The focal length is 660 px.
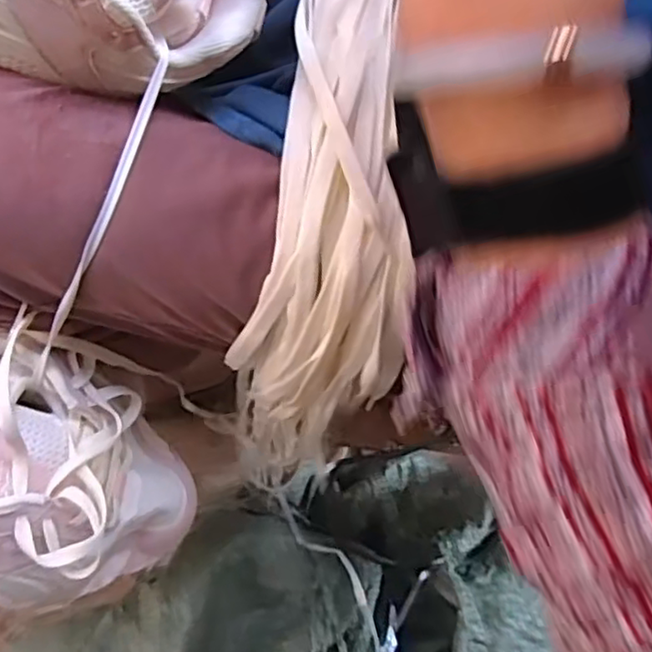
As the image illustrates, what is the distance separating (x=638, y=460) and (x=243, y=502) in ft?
1.707

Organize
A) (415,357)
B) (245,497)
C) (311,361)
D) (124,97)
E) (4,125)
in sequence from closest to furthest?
(415,357)
(4,125)
(124,97)
(311,361)
(245,497)

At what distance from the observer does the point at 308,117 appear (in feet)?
1.015

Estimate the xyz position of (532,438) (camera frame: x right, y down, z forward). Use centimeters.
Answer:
(5.5, 2.8, 20.4)

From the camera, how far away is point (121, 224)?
0.946ft

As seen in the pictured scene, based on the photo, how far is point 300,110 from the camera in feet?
1.026

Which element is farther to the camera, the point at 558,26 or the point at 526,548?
the point at 526,548

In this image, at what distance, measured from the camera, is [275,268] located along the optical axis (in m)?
0.312

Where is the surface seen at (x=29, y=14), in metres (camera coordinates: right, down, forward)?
(-0.127, -0.133, 0.246)

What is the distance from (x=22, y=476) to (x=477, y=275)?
0.269 meters

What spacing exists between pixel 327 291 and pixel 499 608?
0.434 m

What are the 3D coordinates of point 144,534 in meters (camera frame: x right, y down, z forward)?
(-0.121, 0.131, 0.449)

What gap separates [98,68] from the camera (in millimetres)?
269

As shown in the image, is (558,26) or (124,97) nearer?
(558,26)

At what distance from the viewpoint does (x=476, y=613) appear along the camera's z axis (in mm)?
632

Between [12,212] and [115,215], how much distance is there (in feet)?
0.159

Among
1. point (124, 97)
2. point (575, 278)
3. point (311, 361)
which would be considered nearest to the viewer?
point (575, 278)

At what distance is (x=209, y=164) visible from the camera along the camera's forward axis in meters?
0.303

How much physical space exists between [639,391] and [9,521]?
29.2 cm

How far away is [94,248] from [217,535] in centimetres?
34.8

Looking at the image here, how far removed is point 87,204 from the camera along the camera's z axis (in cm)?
28.4

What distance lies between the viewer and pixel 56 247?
0.295 meters

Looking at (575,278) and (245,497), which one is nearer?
(575,278)
